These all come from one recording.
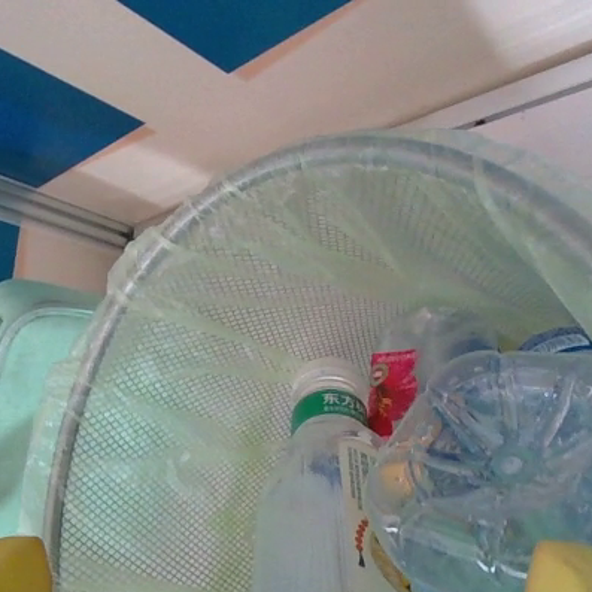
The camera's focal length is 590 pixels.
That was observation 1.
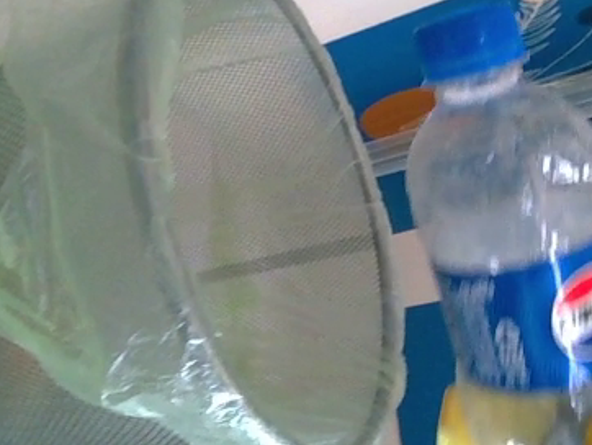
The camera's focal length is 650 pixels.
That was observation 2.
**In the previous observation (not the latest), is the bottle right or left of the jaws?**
Right.

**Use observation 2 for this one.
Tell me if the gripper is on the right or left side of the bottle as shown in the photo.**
Left.

